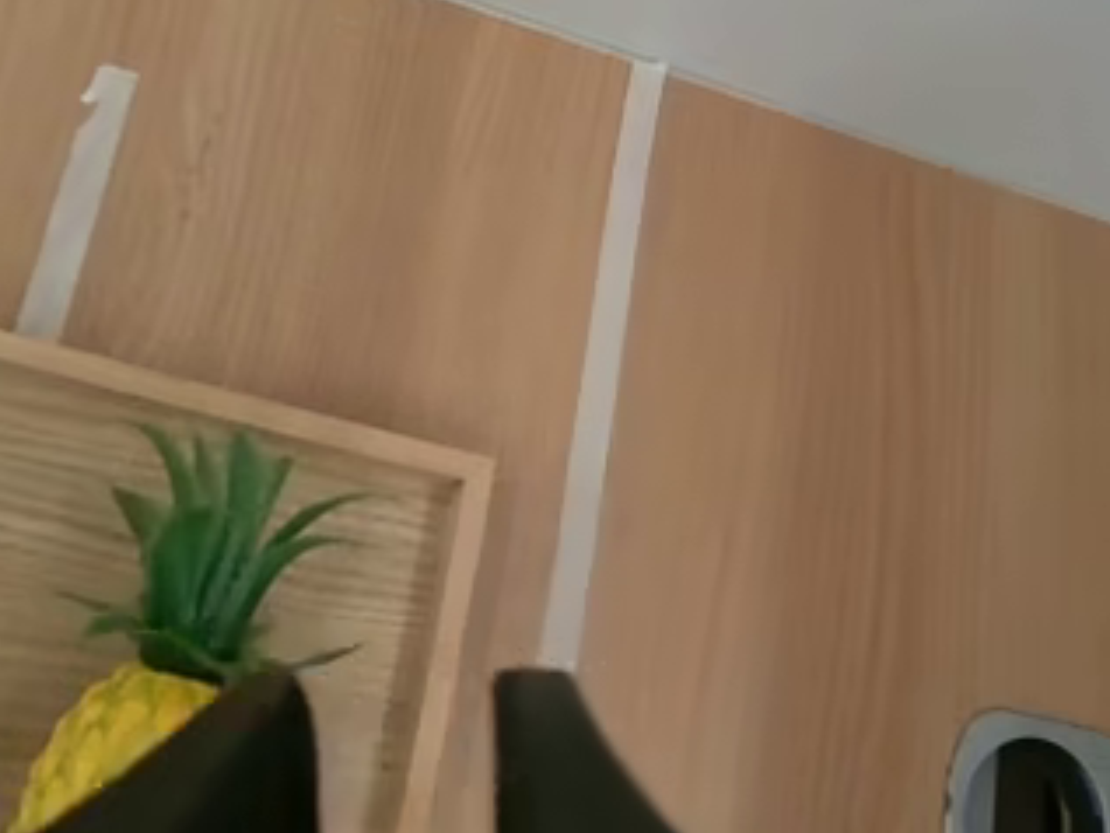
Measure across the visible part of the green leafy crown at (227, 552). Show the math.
Actual span ≈ 5.5 cm
Endpoints: (200, 676), (252, 444)
Span in the image = √((252 - 200)² + (676 - 444)²) = 238 px
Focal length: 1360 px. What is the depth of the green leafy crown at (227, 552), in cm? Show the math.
Distance = focal length · actual span / span in the image = 1360 · 5.5 / 238 = 31.4 cm
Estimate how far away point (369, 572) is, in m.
0.382
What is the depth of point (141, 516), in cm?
33.7
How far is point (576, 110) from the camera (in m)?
0.451
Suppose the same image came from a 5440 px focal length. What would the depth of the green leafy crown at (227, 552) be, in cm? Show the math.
Distance = focal length · actual span / span in the image = 5440 · 5.5 / 238 = 125.7 cm
